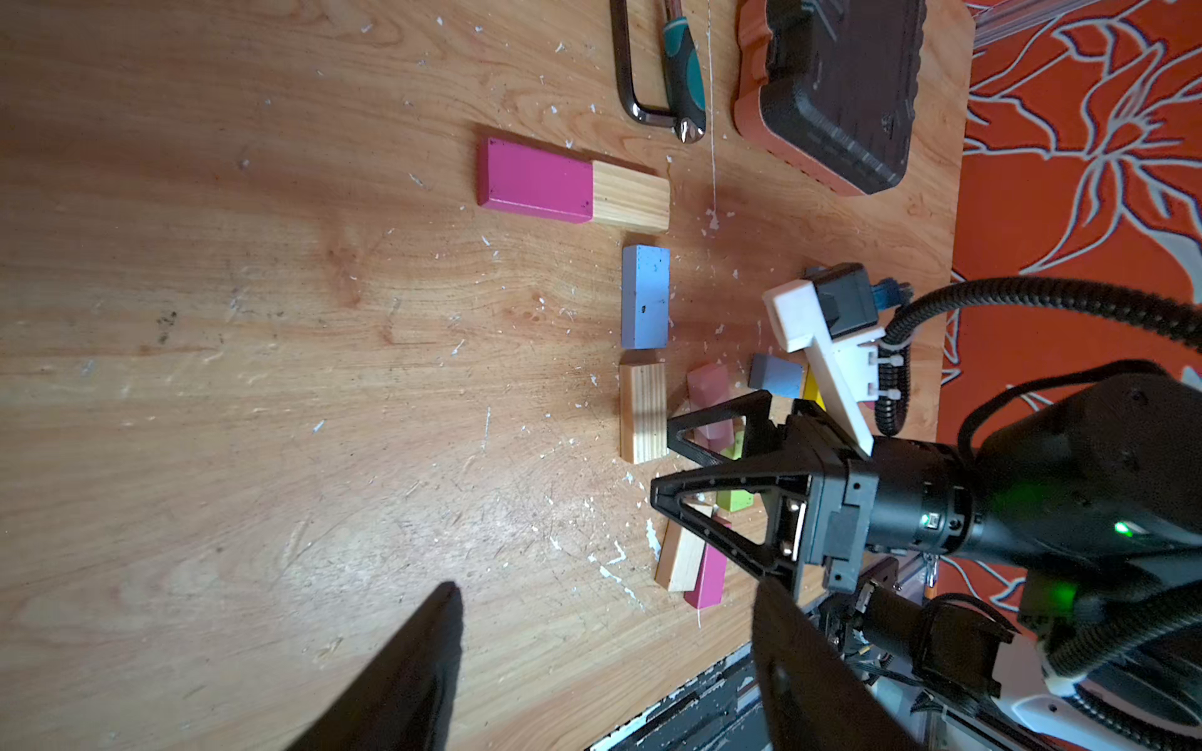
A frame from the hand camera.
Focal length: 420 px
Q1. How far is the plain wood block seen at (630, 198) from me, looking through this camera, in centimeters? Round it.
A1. About 25 cm from the camera.

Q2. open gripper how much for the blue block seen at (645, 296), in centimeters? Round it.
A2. 3 cm or so.

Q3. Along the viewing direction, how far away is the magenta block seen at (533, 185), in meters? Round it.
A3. It's about 0.21 m away.

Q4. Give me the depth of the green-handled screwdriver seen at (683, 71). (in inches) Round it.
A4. About 10 in from the camera.

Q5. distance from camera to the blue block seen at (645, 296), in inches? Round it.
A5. Maybe 10 in.

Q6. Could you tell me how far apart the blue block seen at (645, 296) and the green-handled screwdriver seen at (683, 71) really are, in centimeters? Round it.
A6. The distance is about 13 cm.

